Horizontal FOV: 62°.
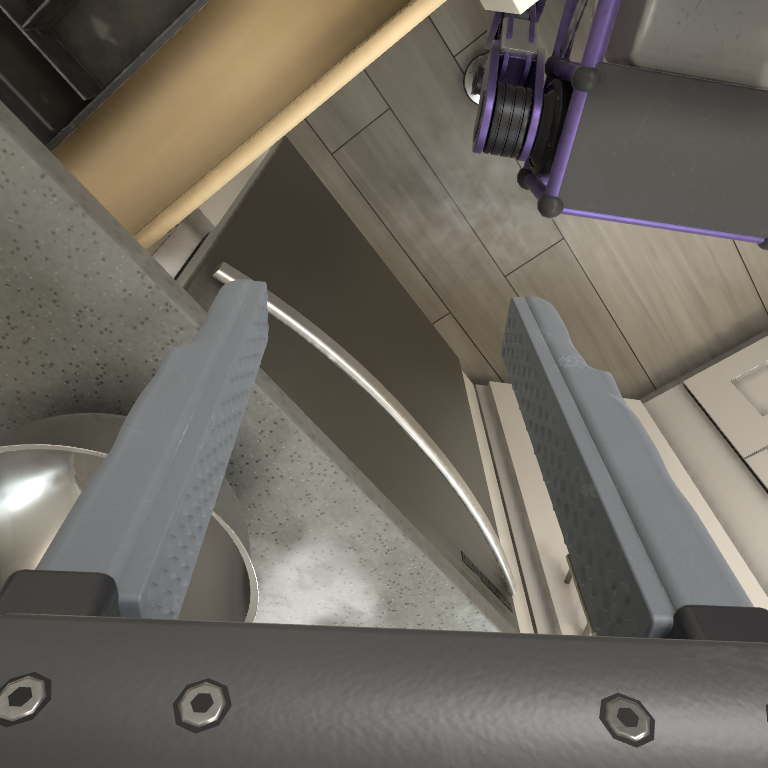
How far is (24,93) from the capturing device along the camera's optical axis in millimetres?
587

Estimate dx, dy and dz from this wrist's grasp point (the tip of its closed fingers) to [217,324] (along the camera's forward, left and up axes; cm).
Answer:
(-2.9, 3.7, -0.4)

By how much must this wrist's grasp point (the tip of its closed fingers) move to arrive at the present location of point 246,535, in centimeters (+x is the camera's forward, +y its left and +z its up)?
(32.9, 10.8, -13.5)

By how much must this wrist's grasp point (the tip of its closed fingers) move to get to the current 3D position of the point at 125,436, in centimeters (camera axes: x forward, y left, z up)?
(-6.5, 4.2, -2.6)

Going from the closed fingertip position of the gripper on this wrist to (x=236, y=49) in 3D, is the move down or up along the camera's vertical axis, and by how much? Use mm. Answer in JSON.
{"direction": "up", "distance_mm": 283}

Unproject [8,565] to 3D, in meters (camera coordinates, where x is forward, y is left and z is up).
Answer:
(0.550, 0.324, -0.156)

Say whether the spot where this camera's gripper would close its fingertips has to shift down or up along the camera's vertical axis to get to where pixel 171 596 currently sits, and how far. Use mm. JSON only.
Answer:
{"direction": "down", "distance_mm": 46}

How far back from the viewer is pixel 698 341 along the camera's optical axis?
1.546 metres

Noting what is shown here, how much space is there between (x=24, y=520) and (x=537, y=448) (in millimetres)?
561

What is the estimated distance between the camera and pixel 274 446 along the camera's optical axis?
0.564 metres

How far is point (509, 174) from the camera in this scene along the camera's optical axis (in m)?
1.337

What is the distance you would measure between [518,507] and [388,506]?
561mm

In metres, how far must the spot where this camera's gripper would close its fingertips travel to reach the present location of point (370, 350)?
0.751

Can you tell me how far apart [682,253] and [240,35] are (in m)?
1.174

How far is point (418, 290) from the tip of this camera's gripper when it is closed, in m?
1.321

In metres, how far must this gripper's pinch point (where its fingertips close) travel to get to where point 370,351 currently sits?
0.748

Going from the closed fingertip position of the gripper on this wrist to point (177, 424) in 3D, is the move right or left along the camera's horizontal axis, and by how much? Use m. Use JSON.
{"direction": "left", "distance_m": 0.035}

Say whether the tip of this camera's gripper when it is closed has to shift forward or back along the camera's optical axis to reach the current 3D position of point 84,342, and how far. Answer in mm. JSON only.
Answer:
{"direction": "forward", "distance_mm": 342}

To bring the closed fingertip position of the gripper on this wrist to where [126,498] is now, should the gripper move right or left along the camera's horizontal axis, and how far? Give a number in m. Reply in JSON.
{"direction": "left", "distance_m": 0.037}

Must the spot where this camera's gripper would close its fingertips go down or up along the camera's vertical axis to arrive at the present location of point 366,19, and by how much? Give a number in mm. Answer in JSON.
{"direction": "up", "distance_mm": 303}
